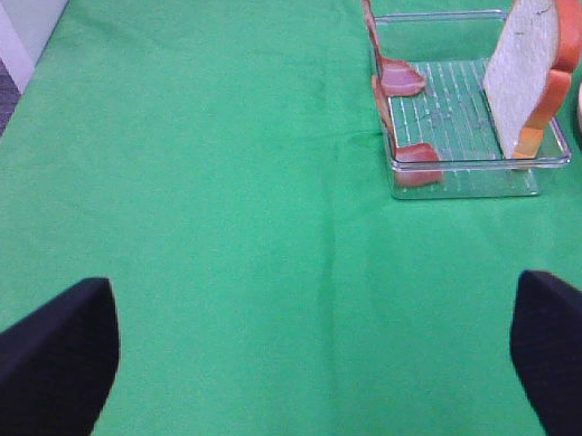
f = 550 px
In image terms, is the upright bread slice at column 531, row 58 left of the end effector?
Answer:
No
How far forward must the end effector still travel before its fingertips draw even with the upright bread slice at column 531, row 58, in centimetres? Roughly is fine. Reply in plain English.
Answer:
The approach depth from the fingertips to the upright bread slice at column 531, row 58 is about 31 cm.
